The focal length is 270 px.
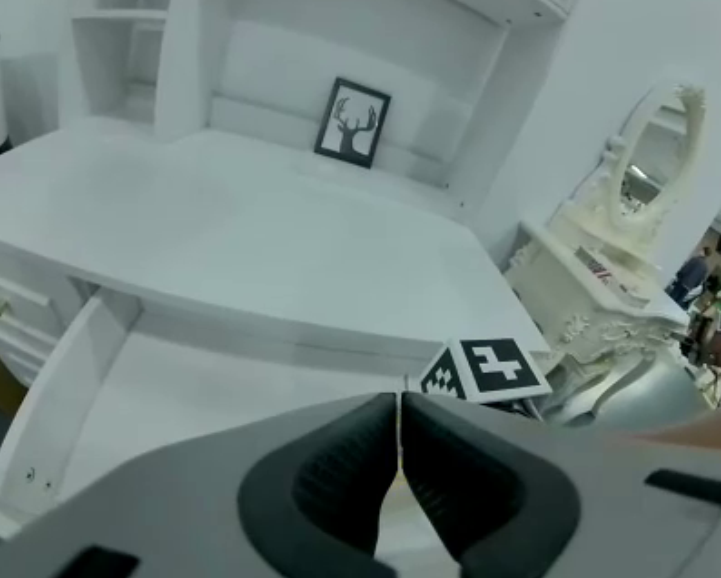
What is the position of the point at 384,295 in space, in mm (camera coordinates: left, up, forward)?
(-30, -8, 351)

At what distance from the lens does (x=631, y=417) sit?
137.5 cm

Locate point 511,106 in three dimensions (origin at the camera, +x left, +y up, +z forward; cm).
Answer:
(-34.6, 42.8, 50.1)

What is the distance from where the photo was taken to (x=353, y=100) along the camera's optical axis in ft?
2.079

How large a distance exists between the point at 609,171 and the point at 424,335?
1.089 meters

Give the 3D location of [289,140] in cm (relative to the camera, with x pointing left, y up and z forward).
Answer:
(20.6, 40.5, 69.7)

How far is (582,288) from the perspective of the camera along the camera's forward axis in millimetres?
665

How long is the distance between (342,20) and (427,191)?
518 mm

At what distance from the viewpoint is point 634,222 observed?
0.890m

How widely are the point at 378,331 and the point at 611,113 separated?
1145 mm

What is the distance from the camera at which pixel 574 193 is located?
0.847 metres

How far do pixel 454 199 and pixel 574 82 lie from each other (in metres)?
0.591

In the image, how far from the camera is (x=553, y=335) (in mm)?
751

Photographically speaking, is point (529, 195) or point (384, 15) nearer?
point (384, 15)

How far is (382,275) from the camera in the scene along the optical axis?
15.08 inches

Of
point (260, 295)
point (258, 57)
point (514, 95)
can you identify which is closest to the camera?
point (260, 295)

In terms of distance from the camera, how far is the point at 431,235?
0.536m

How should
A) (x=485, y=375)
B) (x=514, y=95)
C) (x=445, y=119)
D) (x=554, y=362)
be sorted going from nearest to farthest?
1. (x=485, y=375)
2. (x=514, y=95)
3. (x=445, y=119)
4. (x=554, y=362)

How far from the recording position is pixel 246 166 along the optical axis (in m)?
0.526

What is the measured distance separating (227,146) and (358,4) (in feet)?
1.595

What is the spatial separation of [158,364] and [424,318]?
346 millimetres

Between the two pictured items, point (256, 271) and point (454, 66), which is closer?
point (256, 271)
